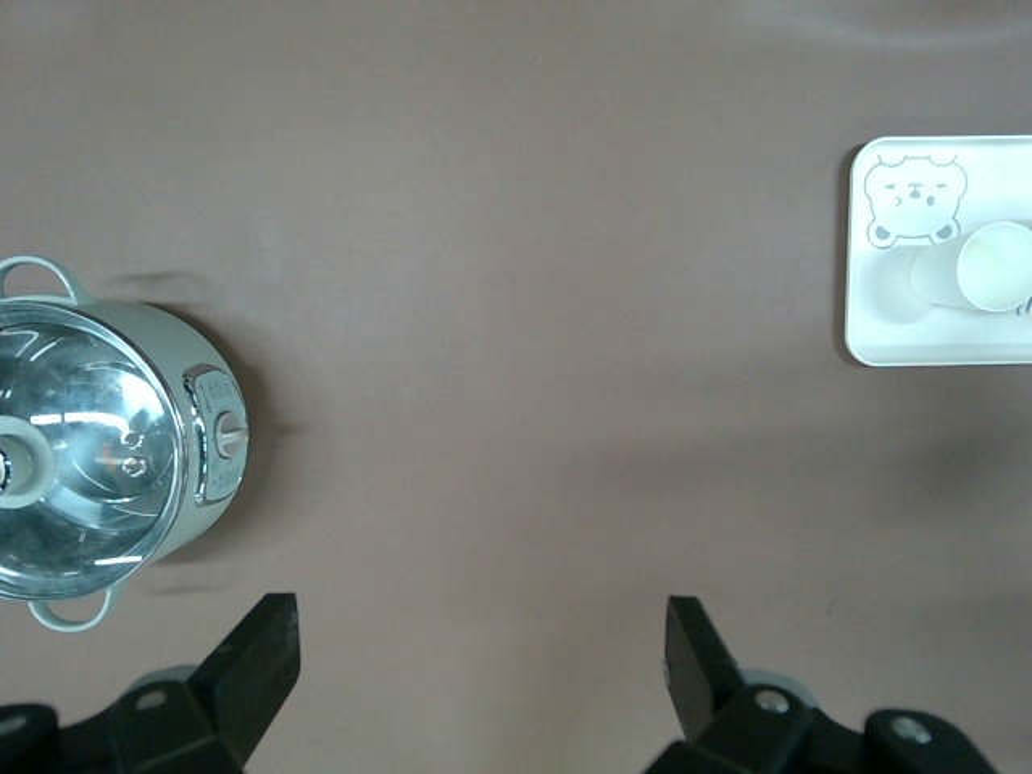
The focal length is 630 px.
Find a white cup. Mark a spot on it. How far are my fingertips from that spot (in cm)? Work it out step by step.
Where the fingertips would meet: at (481, 630), depth ≈ 16.4 cm
White cup: at (979, 270), depth ≈ 55.9 cm
Forward = object depth - fingertip depth = 55.9 - 16.4 = 39.5 cm
Right of the fingertips ≈ 42.4 cm
Down from the fingertips ≈ -17.4 cm
Straight-line distance = √(forward² + right² + down²) = √(39.5² + 42.4² + (-17.4)²) = 60.5 cm
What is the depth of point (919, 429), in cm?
63.8
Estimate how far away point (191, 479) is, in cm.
50.5
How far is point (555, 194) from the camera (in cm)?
60.8
